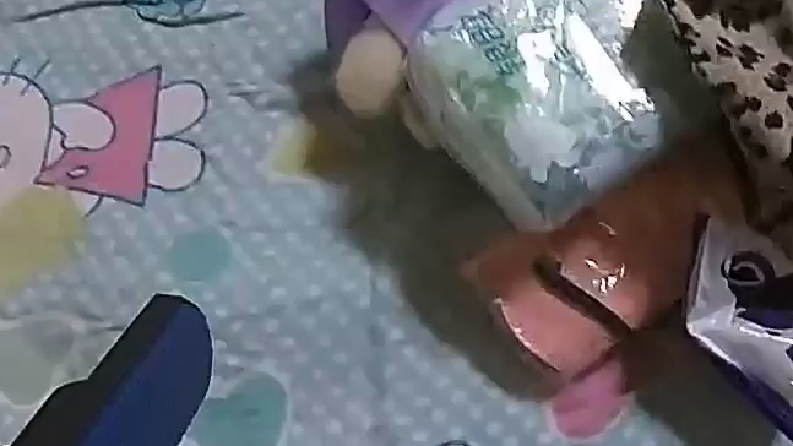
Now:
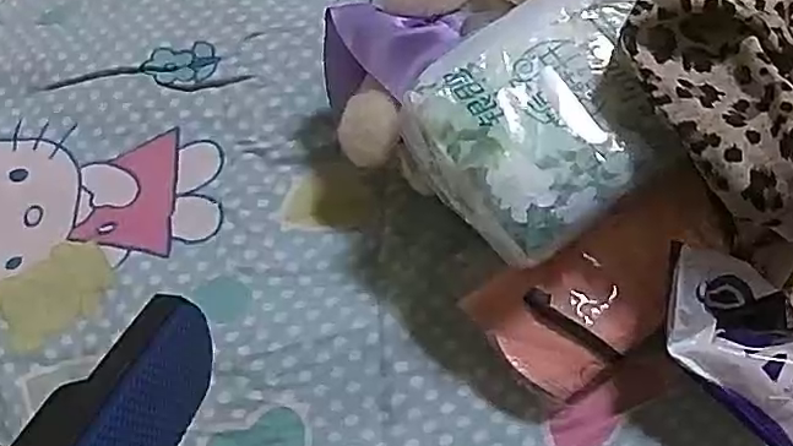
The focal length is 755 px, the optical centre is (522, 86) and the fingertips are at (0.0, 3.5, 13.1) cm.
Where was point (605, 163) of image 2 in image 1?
[633, 122]
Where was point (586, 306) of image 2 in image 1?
[600, 277]
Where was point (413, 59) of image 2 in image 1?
[424, 0]
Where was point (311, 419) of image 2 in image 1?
[293, 390]
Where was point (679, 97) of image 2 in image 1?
[719, 55]
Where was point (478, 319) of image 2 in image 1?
[481, 286]
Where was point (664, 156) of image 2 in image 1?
[692, 119]
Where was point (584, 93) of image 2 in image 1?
[612, 46]
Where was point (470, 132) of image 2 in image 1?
[486, 81]
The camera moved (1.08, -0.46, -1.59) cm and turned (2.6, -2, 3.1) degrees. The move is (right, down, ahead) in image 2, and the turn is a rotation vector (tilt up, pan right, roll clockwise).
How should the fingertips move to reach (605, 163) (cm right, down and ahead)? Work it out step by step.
Match in image 1: (633, 122)
Lens distortion: small
Corrected for the turn = (633, 122) rotated by (-2.6, 2, -3.1) degrees = (663, 150)
Shift in x = 663 - 605 = 58 px
Pixels from centre = 663 - 522 = 141 px
Depth = (focal length · move right - pixels from centre · move ahead) / shift = (755 · 1.08 - 141 · (-1.59)) / 58 = (815.4 - (-224.19)) / 58 = 1039.59 / 58 = 17.9 cm
Right of the camera = (x - centre x) · depth / focal length = (605 - 522) · 17.9 / 755 = 2.0 cm
Down from the camera = (y - centre y) · depth / focal length = (163 - 86) · 17.9 / 755 = 1.8 cm
From the fingertips = (right, down, depth) - fingertips = (2.0, 1.8, 17.9) - (0.0, 3.5, 13.1) = (2.0, -1.7, 4.8) cm
Between the fingers? no
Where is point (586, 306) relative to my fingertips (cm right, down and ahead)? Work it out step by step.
Match in image 1: (600, 277)
Lens distortion: small
Corrected for the turn = (600, 277) rotated by (-2.6, 2, -3.1) degrees = (639, 310)
Shift in x = 639 - 586 = 53 px
Pixels from centre = 639 - 522 = 117 px
Depth = (focal length · move right - pixels from centre · move ahead) / shift = (755 · 1.08 - 117 · (-1.59)) / 53 = (815.4 - (-186.03)) / 53 = 1001.43 / 53 = 18.9 cm
Right of the camera ≈ 1.7 cm
Down from the camera ≈ 5.7 cm
From the fingertips = (right, down, depth) - fingertips = (1.7, 5.7, 18.9) - (0.0, 3.5, 13.1) = (1.7, 2.2, 5.8) cm
Between the fingers? no
